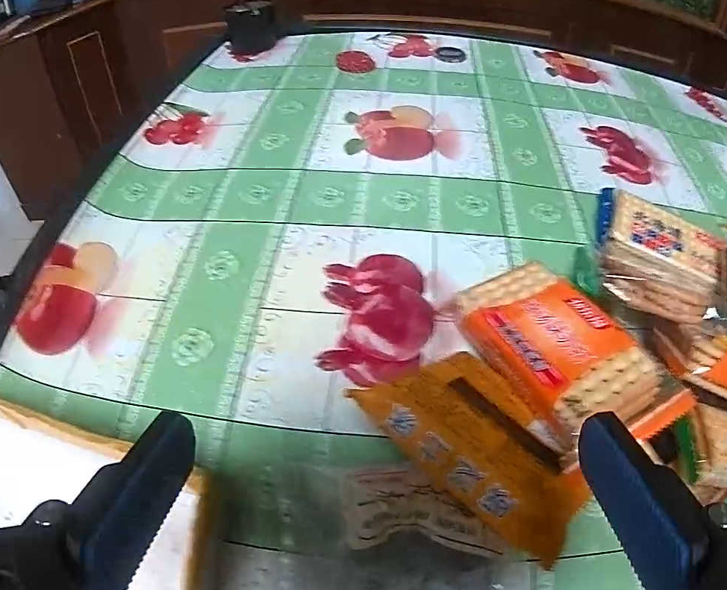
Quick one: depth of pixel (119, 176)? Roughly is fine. 32 cm.
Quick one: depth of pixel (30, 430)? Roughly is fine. 18 cm.
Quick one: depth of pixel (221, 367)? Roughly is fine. 23 cm.
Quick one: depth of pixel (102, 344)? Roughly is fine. 23 cm.
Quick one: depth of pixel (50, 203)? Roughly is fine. 135 cm.
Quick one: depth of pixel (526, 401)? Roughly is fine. 19 cm.
